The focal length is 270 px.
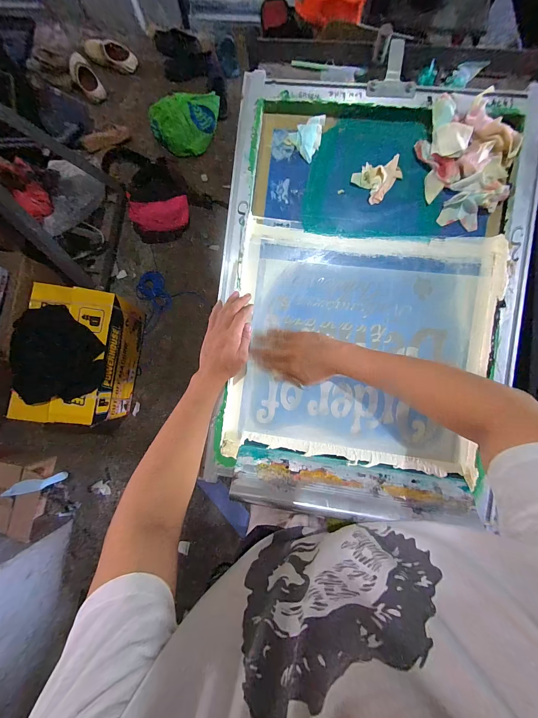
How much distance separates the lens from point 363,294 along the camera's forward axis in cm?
52.1

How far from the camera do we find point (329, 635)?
21.8 cm

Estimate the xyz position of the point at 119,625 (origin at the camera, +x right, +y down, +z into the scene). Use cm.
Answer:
(-12.6, 22.4, 22.8)

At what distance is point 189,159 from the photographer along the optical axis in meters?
1.615

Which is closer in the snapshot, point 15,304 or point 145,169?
point 15,304

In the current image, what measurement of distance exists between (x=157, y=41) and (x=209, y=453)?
2.573 m

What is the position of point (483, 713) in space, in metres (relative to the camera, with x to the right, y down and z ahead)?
(0.118, 0.195, 0.149)

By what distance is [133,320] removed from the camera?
1.314 meters

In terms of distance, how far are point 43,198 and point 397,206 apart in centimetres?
162.7

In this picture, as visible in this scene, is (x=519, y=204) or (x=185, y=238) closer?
(x=519, y=204)

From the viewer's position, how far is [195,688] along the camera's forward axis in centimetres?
20.3

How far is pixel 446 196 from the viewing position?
49.7 centimetres

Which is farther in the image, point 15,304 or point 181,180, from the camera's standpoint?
point 181,180

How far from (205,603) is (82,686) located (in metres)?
0.122

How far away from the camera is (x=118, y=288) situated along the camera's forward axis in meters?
1.556

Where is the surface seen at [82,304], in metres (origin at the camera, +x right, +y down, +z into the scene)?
(-0.766, -0.222, 1.108)

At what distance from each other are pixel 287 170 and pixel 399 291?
0.316 meters

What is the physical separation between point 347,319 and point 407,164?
302 mm

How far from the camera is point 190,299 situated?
5.282 ft

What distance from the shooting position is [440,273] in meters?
0.504

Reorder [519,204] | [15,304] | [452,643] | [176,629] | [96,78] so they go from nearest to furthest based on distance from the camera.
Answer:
[452,643], [176,629], [519,204], [15,304], [96,78]

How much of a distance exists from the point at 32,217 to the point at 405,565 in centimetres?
179.2

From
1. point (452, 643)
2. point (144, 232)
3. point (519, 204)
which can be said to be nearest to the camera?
point (452, 643)
